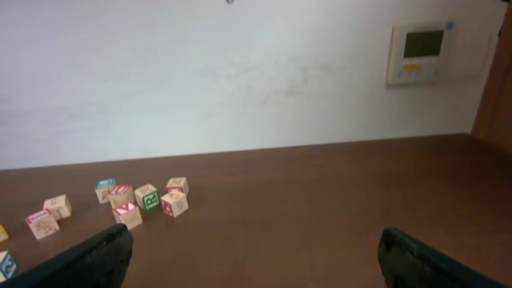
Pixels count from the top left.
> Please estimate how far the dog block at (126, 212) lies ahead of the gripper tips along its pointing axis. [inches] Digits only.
9.6
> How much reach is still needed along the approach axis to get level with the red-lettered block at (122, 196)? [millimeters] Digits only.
294
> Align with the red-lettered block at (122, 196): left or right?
left
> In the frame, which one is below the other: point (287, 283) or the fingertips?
Point (287, 283)
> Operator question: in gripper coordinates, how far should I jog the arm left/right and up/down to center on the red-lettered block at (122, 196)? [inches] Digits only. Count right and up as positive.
(-9.0, -7.8)
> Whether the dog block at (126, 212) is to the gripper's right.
No
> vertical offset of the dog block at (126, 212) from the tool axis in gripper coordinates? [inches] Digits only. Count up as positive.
-7.5
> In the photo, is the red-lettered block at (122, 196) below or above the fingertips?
Above
